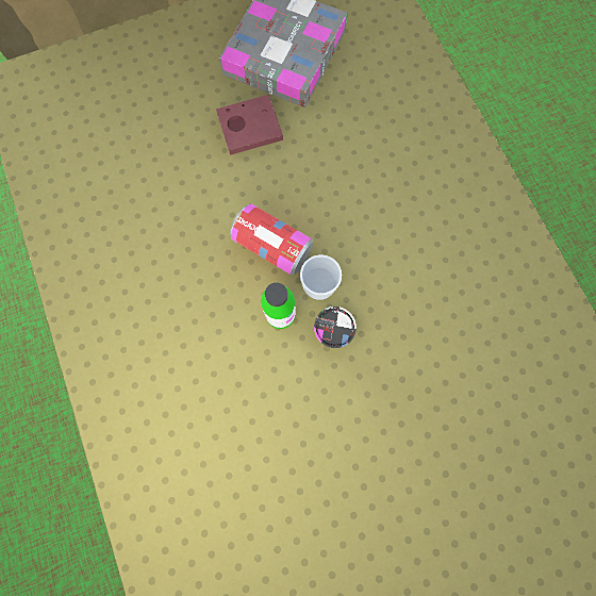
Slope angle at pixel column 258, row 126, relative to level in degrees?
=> 0°
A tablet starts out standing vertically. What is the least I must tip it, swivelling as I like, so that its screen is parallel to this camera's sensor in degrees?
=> 77°
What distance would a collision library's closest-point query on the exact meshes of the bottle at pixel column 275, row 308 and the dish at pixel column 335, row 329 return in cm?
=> 3 cm
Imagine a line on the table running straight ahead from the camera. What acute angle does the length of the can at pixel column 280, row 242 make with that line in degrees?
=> 58°
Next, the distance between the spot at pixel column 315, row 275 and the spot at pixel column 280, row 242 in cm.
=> 9 cm
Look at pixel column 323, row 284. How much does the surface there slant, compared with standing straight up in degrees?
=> 90°
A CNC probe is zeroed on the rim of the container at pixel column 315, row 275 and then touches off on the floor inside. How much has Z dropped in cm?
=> 5 cm
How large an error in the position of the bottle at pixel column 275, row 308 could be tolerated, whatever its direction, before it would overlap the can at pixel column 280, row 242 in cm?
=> 4 cm
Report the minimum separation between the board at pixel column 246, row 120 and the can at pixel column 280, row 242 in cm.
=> 12 cm
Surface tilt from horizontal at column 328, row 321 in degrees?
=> 1°
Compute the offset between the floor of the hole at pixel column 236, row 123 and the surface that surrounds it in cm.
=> 1 cm
